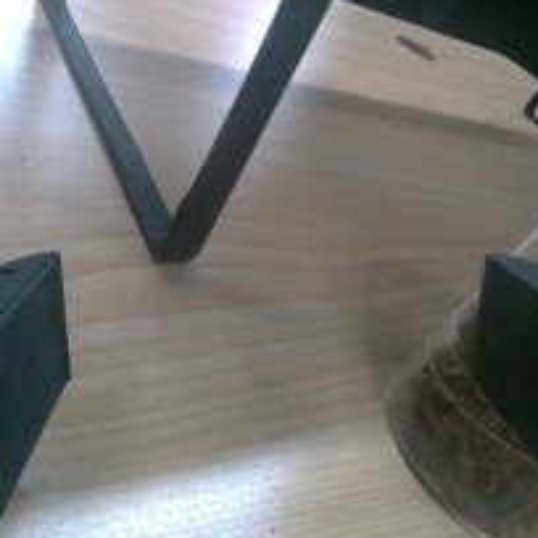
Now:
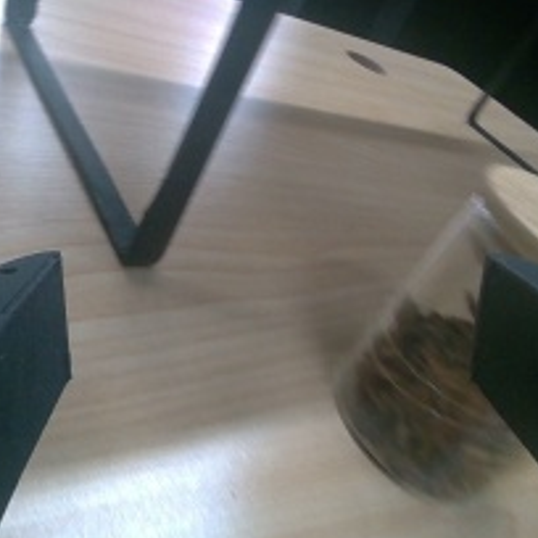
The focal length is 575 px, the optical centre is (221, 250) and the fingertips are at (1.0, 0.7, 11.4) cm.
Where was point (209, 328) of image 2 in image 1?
[249, 333]
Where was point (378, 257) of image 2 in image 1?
[432, 257]
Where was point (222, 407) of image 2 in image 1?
[261, 425]
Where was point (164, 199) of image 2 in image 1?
[202, 188]
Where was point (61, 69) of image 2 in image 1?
[97, 47]
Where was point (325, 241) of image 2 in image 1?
[376, 239]
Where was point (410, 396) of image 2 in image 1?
[475, 422]
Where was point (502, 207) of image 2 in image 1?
out of view
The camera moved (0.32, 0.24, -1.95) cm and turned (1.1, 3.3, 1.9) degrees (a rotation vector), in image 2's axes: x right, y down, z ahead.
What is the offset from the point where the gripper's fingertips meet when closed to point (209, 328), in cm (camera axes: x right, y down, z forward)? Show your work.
Match in image 1: (249, 333)
Lens distortion: small
Without the rotation = (249, 333) rotated by (-1.1, -3.3, -1.9) degrees = (219, 344)
Parallax in y = 344 - 328 = 16 px
Pixels from centre = 344 - 250 = 94 px
Depth = (focal length * move down - pixels from centre * move ahead) / parallax = (575 * 0.24 - 94 * (-1.95)) / 16 = (138 - (-183.3)) / 16 = 321.3 / 16 = 20.1 cm
Right of the camera = (x - centre x) * depth / focal length = (209 - 221) * 20.1 / 575 = -0.4 cm
Down from the camera = (y - centre y) * depth / focal length = (328 - 250) * 20.1 / 575 = 2.7 cm
From the fingertips = (right, down, depth) - fingertips = (-0.4, 2.7, 20.1) - (1.0, 0.7, 11.4) = (-1.4, 2.0, 8.7) cm
Between the fingers? no
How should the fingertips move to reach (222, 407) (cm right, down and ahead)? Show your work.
Match in image 1: (261, 425)
Lens distortion: small
Without the rotation = (261, 425) rotated by (-1.1, -3.3, -1.9) degrees = (234, 436)
Parallax in y = 436 - 407 = 29 px
Pixels from centre = 436 - 250 = 186 px
Depth = (focal length * move down - pixels from centre * move ahead) / parallax = (575 * 0.24 - 186 * (-1.95)) / 29 = (138 - (-362.7)) / 29 = 500.7 / 29 = 17.3 cm
Right of the camera = (x - centre x) * depth / focal length = (222 - 221) * 17.3 / 575 = 0.0 cm
Down from the camera = (y - centre y) * depth / focal length = (407 - 250) * 17.3 / 575 = 4.7 cm
From the fingertips = (right, down, depth) - fingertips = (0.0, 4.7, 17.3) - (1.0, 0.7, 11.4) = (-1.0, 4.0, 5.9) cm
Between the fingers? no
